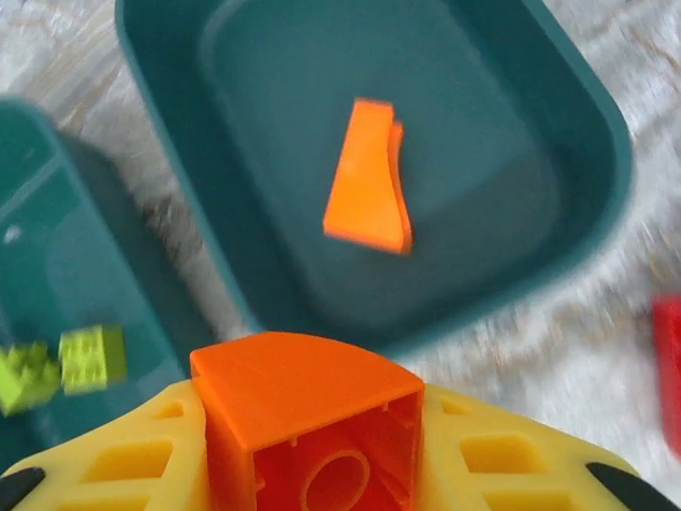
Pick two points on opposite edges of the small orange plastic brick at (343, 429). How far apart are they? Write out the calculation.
True size ≈ 3.3 cm
Opposite edges: (206, 429), (419, 429)
Apparent size = 419 - 206 = 213 px
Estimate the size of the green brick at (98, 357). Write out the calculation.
True size ≈ 3.8 cm
Opposite edges: (60, 363), (124, 354)
Apparent size = √((124 - 60)² + (363 - 354)²) = 65 px
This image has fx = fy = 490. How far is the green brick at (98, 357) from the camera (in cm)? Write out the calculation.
Depth = focal length × true size / apparent size = 490 × 3.8 / 65 = 28.6 cm
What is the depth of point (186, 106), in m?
0.263
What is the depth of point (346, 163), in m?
0.230
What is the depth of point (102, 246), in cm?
31.3
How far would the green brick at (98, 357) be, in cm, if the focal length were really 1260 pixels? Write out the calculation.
Depth = focal length × true size / apparent size = 1260 × 3.8 / 65 = 73.7 cm
